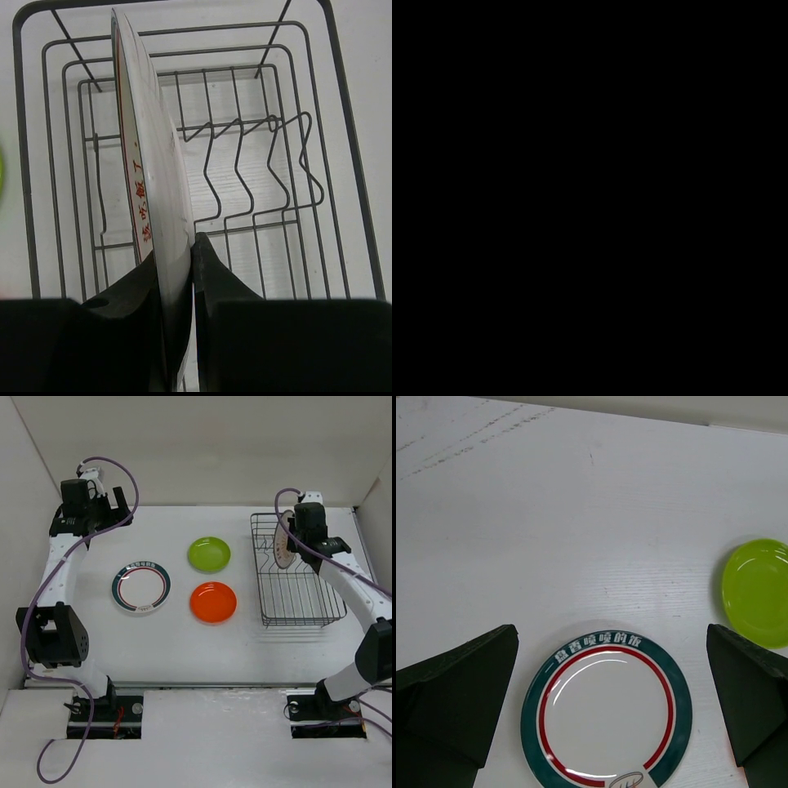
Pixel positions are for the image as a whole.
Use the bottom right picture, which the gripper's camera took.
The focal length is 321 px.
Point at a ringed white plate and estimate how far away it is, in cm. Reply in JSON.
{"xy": [606, 710], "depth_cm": 37.0}
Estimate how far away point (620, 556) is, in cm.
40.1
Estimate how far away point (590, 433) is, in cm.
41.2
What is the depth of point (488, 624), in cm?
35.4
